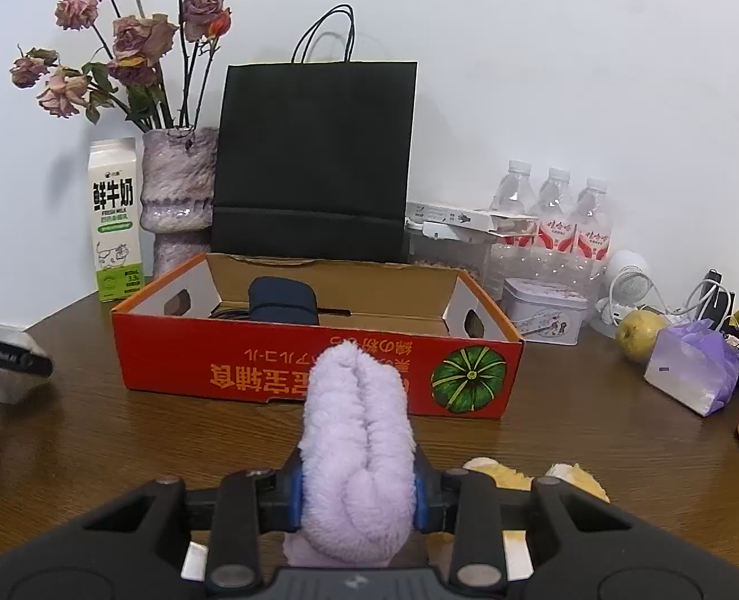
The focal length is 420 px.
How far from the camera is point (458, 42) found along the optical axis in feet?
1.746

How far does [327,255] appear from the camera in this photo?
0.527 metres

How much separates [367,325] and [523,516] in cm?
42.3

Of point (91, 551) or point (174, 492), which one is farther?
point (174, 492)

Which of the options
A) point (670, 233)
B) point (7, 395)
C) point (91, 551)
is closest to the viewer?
point (91, 551)

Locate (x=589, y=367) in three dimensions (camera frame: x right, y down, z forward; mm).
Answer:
(260, 73, 442)

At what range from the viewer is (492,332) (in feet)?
1.197

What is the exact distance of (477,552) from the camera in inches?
2.31

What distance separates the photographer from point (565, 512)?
6.8 cm

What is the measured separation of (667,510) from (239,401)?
0.342m

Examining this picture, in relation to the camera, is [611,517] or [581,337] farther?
[581,337]

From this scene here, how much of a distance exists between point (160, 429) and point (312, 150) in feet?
1.213

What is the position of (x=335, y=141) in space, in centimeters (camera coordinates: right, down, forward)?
(-4.0, -19.6, 49.0)

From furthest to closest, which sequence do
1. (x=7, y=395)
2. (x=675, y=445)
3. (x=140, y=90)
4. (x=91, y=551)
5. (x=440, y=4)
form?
(x=440, y=4) > (x=140, y=90) > (x=675, y=445) > (x=7, y=395) > (x=91, y=551)

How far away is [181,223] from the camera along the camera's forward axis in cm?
52.5

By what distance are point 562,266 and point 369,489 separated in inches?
21.71

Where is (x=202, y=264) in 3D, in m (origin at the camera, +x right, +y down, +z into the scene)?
(-0.204, -0.047, 0.489)

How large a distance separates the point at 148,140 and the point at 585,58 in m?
0.652

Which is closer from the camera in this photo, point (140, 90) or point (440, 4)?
point (140, 90)

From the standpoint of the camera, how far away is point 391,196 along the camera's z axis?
497mm

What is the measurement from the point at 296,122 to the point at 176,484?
0.490 meters

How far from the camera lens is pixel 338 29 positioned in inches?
21.40

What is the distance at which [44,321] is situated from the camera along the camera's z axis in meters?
0.439
